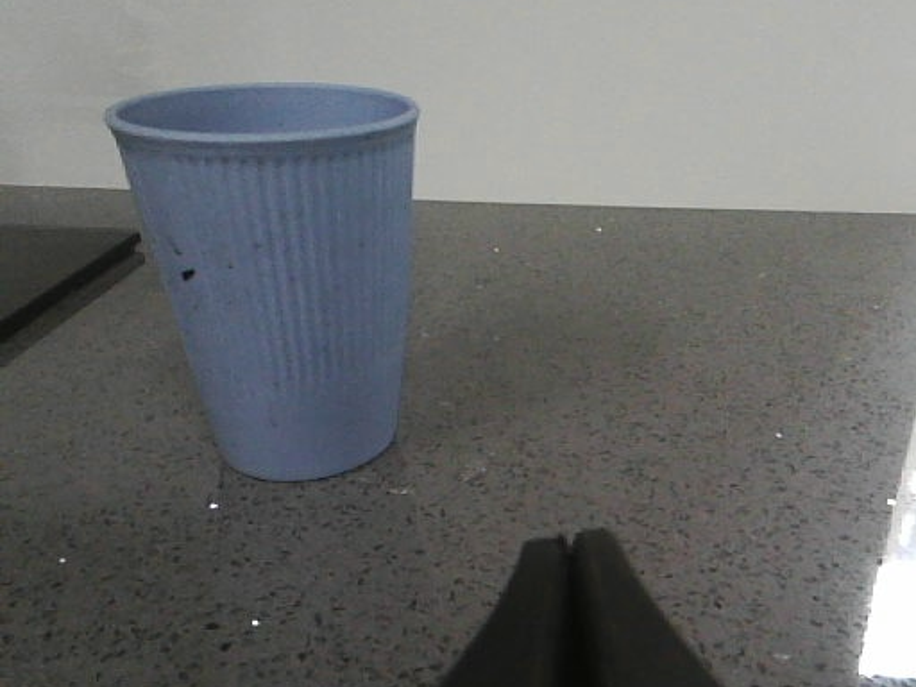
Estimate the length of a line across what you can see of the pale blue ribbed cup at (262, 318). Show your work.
Actual size ~ 12.4 cm
Edges: (262, 84), (262, 476)
Size in the image = 476 - 84 = 392 px
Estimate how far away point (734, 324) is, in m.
0.395
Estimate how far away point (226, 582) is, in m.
0.230
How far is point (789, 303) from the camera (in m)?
0.419
